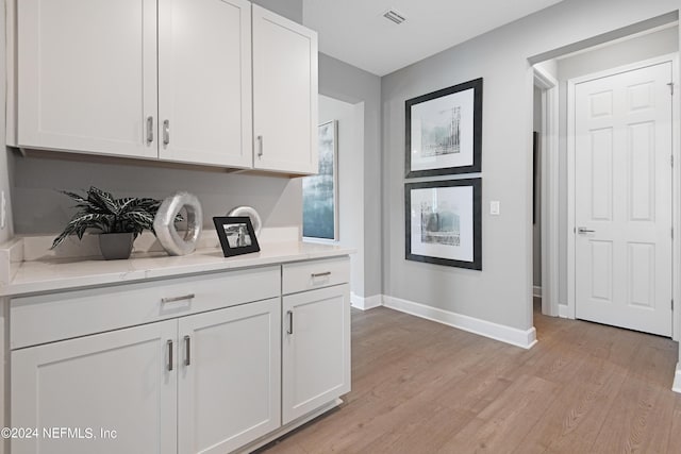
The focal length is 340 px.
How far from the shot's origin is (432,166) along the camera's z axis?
342cm

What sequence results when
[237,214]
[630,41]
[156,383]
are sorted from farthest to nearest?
[630,41], [237,214], [156,383]

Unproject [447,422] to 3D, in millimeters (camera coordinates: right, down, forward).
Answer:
(561, 1027, 1789)

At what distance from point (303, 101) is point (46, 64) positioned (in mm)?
1164

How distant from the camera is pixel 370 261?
3914mm

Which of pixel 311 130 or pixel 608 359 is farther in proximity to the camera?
pixel 608 359

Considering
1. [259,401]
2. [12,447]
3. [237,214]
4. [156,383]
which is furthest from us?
[237,214]

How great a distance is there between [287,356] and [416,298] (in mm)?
2318

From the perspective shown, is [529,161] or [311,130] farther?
[529,161]

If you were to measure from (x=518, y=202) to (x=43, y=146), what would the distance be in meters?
2.98

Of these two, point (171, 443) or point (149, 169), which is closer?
point (171, 443)

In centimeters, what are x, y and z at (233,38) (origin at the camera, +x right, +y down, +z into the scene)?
(-54, -94, 171)

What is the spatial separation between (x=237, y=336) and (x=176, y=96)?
1.10 m

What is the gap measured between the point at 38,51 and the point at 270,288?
1230 mm

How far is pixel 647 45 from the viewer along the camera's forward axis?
3.02 m

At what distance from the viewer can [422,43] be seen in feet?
10.3

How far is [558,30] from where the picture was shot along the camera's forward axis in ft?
8.31

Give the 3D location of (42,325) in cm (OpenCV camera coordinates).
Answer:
(-88, 29, 101)

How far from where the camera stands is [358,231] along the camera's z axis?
12.8ft

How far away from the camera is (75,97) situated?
4.25 ft

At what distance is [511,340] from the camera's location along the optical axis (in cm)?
285

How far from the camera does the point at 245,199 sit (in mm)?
2117

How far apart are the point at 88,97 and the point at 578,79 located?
403 centimetres
